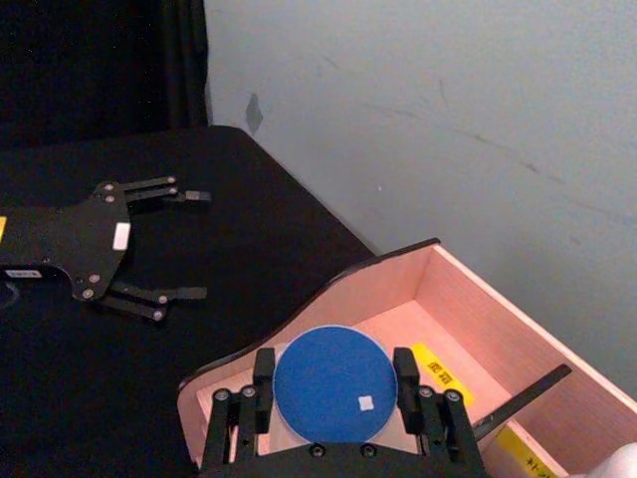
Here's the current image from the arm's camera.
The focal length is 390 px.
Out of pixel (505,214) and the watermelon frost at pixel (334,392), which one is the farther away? Pixel (505,214).
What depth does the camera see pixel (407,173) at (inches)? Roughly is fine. The depth is 16 inches.
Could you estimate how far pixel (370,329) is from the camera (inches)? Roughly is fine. Approximately 11 inches.
